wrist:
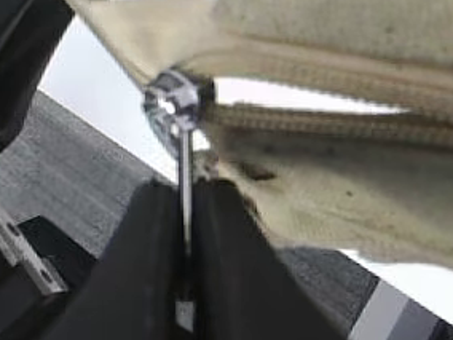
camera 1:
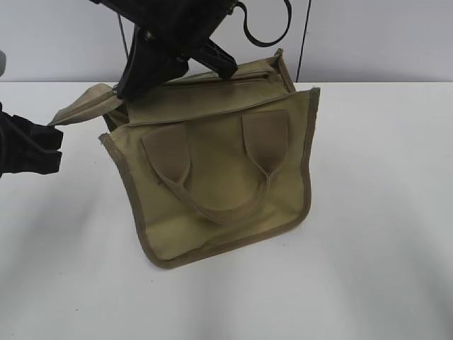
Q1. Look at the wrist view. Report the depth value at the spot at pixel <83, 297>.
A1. About 8.7 centimeters

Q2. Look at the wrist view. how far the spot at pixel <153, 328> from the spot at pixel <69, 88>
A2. About 44.4 centimeters

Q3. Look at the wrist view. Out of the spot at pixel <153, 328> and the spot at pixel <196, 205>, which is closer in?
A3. The spot at pixel <153, 328>

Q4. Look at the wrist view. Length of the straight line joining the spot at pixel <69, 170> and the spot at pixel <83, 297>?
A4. About 161.8 centimeters

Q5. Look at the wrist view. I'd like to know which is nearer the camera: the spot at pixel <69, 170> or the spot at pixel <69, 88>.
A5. The spot at pixel <69, 88>

